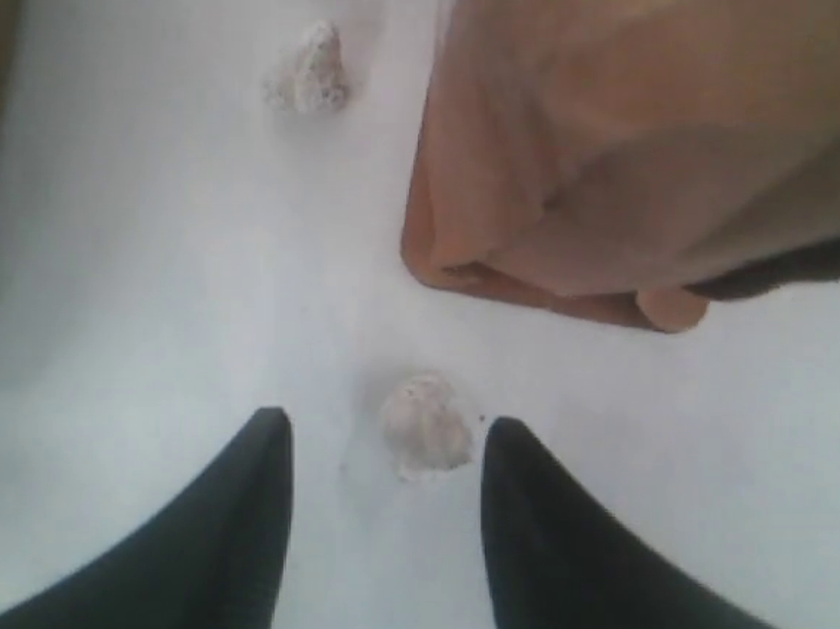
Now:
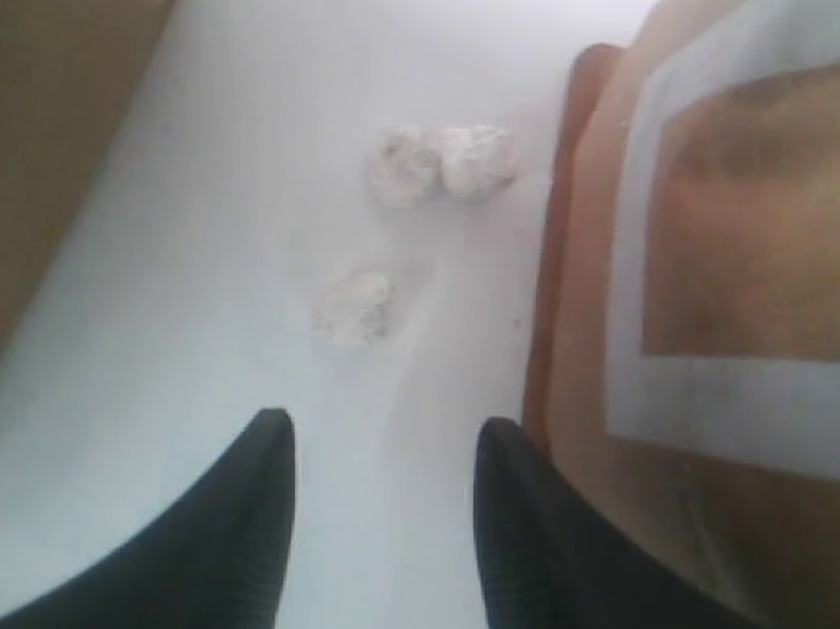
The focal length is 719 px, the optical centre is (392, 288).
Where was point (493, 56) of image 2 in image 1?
out of view
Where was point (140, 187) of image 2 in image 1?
[71, 40]
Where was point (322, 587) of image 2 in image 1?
[369, 359]
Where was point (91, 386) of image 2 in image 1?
[82, 237]
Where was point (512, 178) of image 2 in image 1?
out of view
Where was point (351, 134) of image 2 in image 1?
out of view
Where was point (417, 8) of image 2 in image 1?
out of view
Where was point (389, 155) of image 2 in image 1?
out of view
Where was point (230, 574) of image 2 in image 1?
on the gripper
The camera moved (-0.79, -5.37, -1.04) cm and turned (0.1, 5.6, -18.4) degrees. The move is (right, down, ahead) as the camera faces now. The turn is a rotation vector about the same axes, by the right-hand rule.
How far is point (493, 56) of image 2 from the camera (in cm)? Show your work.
Match in image 1: out of view, so can't triangulate
Depth ≈ 18.0 cm
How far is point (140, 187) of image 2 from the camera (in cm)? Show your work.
Match in image 1: (71, 40)
Lens distortion: small
With the camera's turn undone = (71, 40) rotated by (-0.1, -5.6, 18.4) degrees = (85, -73)
Shift in y = -73 - 187 = -260 px
Pixels from centre = -73 - 288 = -361 px
Depth = (focal length · move down - pixels from centre · move ahead) / shift = (719 · (-5.37) - (-361) · (-1.04)) / (-260) = (-3861.03 - 375.44) / (-260) = -4236.47 / (-260) = 16.3 cm
